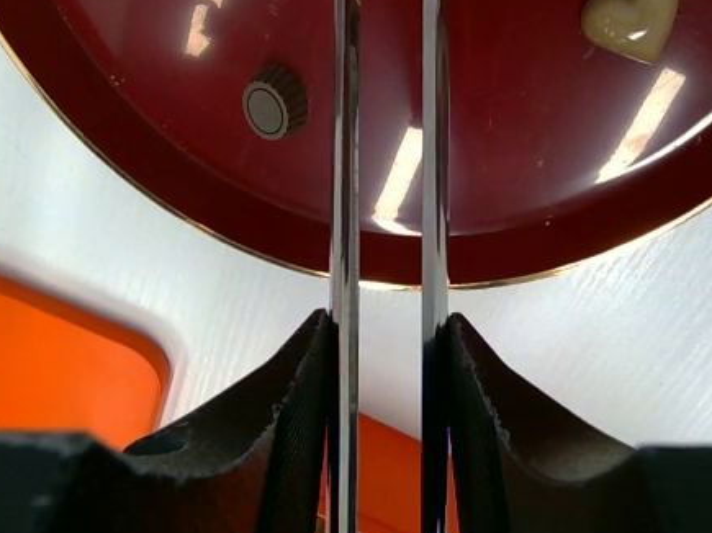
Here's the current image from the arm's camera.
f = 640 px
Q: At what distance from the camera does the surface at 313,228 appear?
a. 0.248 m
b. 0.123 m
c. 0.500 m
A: a
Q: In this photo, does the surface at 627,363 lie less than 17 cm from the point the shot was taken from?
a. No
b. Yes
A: a
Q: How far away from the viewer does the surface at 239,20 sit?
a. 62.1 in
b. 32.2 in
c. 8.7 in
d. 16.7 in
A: c
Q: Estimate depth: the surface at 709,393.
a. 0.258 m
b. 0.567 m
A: a
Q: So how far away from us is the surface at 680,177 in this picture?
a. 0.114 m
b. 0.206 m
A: b
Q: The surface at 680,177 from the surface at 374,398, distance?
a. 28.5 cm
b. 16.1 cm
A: b
